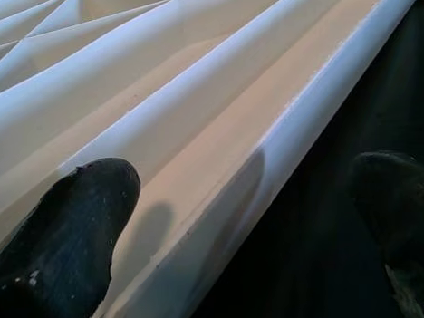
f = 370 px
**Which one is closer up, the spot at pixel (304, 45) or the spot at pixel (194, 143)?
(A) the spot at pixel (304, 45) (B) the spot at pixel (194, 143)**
(B)

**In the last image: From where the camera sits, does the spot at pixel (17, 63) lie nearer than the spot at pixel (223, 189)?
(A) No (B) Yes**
(A)

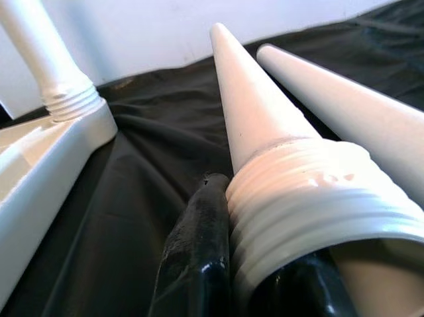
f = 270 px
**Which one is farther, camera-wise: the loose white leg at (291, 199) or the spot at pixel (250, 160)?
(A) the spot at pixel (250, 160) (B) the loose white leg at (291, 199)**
(A)

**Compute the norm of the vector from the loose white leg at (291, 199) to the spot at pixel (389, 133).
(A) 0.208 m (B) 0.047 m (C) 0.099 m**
(C)

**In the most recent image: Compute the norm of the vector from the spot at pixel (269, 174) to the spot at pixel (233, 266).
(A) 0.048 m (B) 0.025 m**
(B)

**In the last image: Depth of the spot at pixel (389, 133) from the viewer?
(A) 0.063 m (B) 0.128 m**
(B)

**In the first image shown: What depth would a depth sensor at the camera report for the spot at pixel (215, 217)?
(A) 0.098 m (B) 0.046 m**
(A)

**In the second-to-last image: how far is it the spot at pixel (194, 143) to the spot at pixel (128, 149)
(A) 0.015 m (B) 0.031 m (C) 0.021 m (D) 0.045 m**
(B)

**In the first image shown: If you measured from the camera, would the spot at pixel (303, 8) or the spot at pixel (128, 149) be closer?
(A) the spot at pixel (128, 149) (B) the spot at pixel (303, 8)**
(A)

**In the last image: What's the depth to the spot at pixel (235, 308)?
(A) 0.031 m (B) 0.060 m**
(B)

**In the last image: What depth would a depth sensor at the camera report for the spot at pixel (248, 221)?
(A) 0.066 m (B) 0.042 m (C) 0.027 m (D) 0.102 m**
(A)

